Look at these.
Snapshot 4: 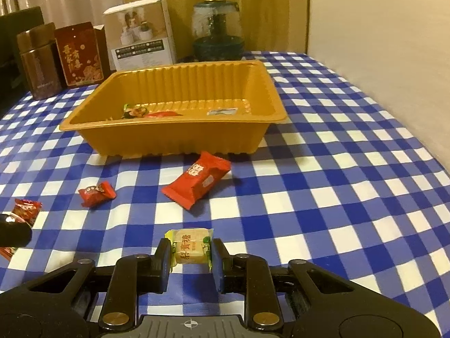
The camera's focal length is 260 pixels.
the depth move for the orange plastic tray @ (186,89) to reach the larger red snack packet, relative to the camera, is closer
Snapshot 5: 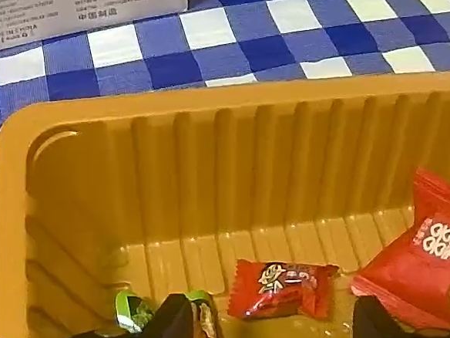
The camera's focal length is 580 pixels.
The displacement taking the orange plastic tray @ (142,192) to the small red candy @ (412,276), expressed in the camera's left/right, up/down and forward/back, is 4.4 inches to the right, 1.4 inches down and 0.2 inches forward.
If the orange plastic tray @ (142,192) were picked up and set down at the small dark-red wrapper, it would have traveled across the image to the right.
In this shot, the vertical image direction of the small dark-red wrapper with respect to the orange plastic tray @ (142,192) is down.
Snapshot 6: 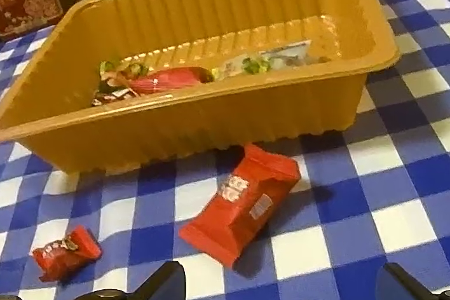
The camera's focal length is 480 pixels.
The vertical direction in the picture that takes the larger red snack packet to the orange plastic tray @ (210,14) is up.
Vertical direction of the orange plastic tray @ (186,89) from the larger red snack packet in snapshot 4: up
